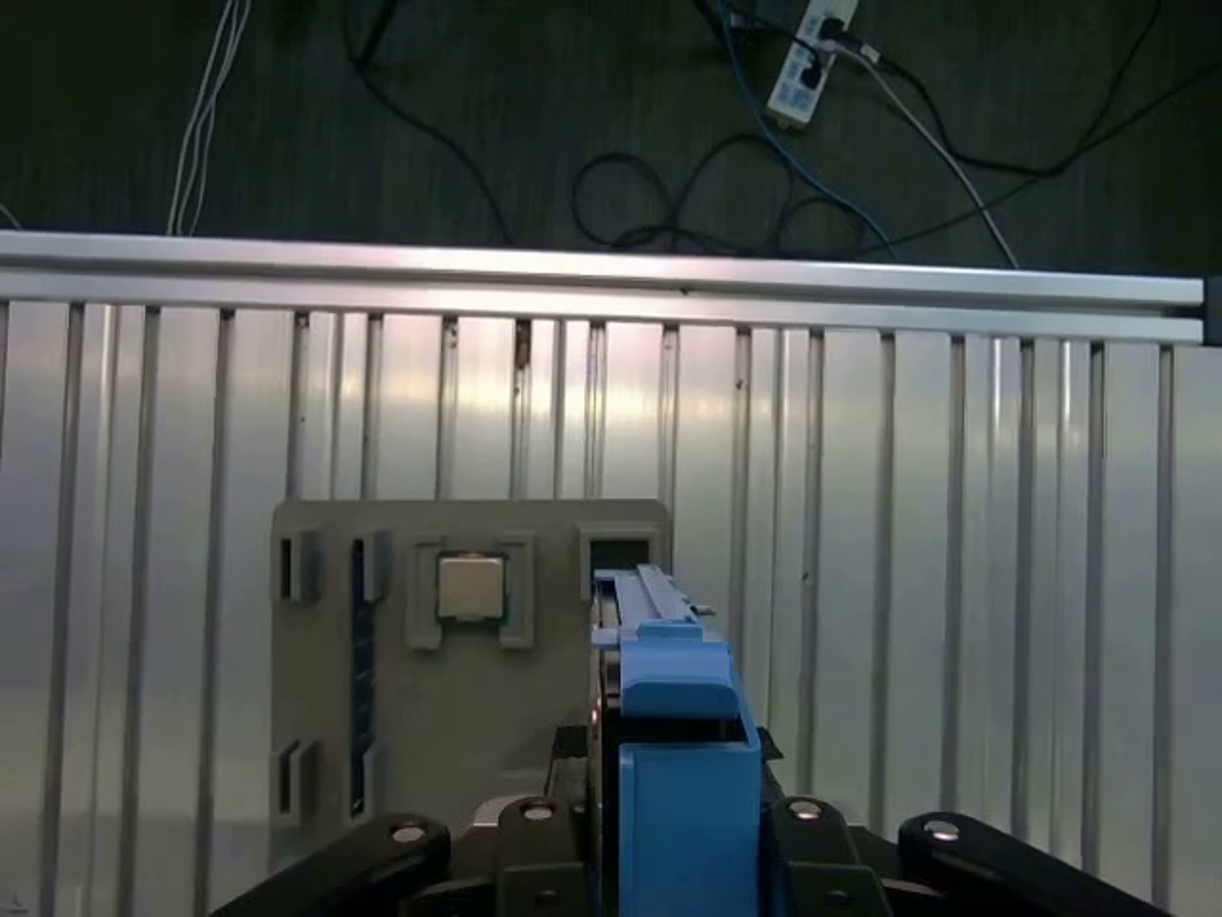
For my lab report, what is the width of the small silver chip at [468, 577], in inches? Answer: 1.3 in
